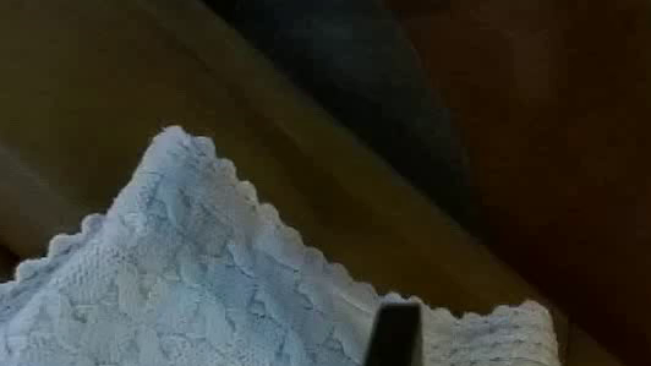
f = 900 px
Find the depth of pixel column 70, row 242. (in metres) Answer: I'd say 0.600 metres.
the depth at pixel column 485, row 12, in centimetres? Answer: Looks like 124.8 centimetres.
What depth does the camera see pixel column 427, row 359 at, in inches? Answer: The depth is 26.7 inches.
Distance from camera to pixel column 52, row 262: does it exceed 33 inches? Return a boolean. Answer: false
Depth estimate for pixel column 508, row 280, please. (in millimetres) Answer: 1068 millimetres, roughly.
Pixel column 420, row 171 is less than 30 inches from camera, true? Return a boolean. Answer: false
